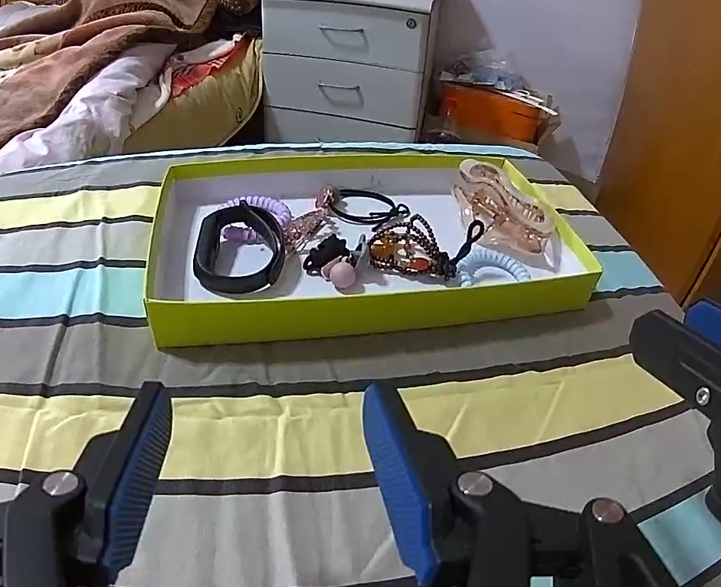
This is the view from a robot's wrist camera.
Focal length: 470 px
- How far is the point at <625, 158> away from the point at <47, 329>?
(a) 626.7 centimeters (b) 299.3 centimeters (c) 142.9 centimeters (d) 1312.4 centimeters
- c
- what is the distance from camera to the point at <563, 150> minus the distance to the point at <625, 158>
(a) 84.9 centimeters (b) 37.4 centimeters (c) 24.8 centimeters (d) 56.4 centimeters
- c
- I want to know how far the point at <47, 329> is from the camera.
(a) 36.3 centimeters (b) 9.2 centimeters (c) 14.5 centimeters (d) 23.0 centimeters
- d
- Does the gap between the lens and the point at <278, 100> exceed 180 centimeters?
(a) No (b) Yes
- a
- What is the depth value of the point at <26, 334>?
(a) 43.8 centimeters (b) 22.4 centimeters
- b
